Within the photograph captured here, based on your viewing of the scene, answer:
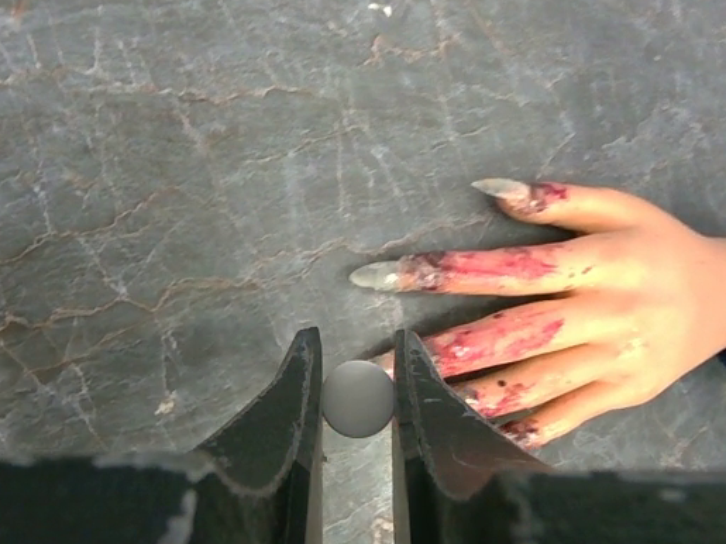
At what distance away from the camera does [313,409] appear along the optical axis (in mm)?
100

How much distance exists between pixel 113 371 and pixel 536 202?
0.15 m

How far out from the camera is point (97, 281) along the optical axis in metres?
0.15

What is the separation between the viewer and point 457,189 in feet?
0.74

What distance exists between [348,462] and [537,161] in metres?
0.14

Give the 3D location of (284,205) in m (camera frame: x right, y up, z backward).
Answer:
(-0.024, 0.020, -0.186)

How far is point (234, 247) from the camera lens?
0.18 m

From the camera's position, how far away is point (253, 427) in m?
0.09

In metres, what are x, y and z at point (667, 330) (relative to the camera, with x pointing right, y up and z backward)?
(0.115, -0.022, -0.227)

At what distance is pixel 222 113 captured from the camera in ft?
0.58

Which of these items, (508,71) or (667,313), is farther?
(508,71)

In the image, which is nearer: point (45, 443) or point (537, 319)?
point (45, 443)

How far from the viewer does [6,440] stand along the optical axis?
0.14 meters

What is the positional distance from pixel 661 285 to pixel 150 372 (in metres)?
0.18

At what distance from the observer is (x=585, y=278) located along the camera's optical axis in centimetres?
21.5

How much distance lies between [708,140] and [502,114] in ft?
0.54

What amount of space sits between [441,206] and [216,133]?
0.09 meters

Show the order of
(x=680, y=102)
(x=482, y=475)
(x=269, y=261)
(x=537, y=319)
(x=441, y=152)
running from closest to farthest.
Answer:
(x=482, y=475), (x=269, y=261), (x=537, y=319), (x=441, y=152), (x=680, y=102)

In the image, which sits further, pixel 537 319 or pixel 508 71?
pixel 508 71

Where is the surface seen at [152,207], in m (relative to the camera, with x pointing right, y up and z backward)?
(-0.056, 0.017, -0.164)

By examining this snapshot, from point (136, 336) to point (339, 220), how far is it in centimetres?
7.2

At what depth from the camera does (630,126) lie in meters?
0.29

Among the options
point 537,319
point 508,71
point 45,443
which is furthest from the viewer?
point 508,71
